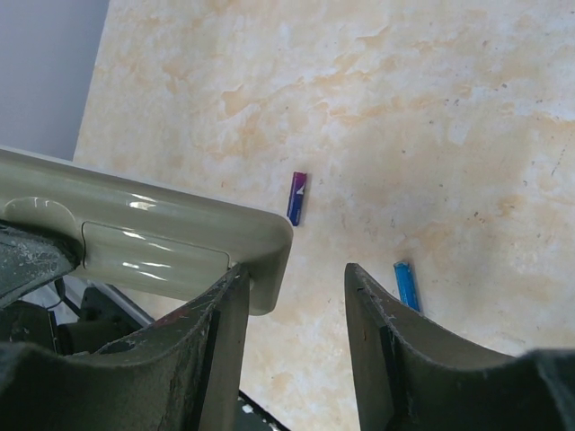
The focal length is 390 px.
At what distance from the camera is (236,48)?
38.3cm

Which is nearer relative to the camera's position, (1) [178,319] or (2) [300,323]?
(1) [178,319]

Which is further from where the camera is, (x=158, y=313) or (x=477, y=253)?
(x=158, y=313)

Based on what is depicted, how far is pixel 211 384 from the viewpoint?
0.084 m

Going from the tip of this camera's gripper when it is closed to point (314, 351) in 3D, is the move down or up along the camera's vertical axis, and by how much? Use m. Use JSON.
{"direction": "down", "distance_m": 0.081}

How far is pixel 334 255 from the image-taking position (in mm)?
289

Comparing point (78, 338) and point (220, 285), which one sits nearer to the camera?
point (220, 285)

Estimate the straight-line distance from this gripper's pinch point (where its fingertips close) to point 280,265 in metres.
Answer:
0.010

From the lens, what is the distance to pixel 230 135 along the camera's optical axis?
0.376 meters

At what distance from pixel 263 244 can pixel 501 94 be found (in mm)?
178

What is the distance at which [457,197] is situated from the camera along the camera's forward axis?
0.776ft

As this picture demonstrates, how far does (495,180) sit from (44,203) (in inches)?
8.93

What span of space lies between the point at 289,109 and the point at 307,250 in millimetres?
121

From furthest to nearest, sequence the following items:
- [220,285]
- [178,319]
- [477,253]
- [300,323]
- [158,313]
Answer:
1. [158,313]
2. [300,323]
3. [477,253]
4. [220,285]
5. [178,319]

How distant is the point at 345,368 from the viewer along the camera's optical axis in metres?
0.274

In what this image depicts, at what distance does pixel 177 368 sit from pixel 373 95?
0.259 metres

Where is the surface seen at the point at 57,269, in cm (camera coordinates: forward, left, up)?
(14.8, 8.5, -2.0)

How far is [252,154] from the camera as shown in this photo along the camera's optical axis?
0.354 meters

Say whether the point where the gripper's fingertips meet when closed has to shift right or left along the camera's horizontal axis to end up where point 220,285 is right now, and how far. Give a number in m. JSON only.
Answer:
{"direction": "left", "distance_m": 0.024}

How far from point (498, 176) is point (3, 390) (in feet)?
0.801

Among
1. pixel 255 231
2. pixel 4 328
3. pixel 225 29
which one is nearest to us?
pixel 255 231

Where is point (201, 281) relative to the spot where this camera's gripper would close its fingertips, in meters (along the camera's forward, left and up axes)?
(0.007, 0.038, -0.005)

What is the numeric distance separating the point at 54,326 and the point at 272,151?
0.273 meters

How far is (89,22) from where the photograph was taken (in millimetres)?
598

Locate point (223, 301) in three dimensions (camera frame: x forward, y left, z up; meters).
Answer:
(0.103, 0.017, -0.023)

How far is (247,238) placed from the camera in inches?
5.88

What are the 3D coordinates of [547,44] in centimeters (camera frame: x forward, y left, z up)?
(21.3, -14.9, 9.8)
